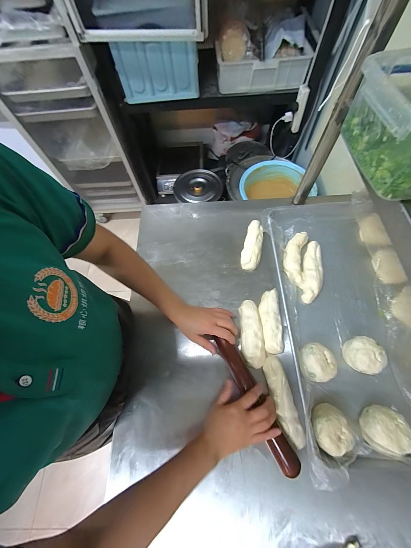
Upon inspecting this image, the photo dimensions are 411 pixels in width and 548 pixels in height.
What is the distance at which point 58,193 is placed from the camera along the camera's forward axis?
254 millimetres

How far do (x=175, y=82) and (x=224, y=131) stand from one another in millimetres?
627

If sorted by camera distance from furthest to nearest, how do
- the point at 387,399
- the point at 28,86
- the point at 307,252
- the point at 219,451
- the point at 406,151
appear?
the point at 28,86
the point at 307,252
the point at 387,399
the point at 219,451
the point at 406,151

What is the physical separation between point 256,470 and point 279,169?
1224 mm

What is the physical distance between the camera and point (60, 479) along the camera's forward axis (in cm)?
99.6

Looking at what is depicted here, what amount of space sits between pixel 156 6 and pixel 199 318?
1203 mm

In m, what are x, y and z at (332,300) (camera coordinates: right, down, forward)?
(0.338, 0.071, 0.557)

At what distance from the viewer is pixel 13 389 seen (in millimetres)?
174

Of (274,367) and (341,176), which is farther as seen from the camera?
(341,176)

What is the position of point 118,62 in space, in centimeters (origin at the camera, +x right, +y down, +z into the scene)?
(-38.8, -94.8, 93.8)

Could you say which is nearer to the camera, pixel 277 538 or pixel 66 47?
pixel 277 538

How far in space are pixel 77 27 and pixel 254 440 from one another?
141.4 cm

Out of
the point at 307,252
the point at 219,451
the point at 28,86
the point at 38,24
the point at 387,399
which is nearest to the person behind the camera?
the point at 219,451

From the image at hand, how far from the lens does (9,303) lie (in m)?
0.177

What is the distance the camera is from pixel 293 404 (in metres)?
0.440

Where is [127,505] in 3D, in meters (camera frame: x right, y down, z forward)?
(-0.109, 0.324, 0.292)

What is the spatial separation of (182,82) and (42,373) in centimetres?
128.0

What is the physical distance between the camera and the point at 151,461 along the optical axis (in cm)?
43.2

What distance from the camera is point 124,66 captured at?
948 mm

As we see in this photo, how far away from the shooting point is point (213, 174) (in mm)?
1403

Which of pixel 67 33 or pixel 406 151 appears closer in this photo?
pixel 406 151

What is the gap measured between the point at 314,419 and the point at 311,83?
1298 millimetres

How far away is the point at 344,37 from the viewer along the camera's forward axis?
2.443 ft
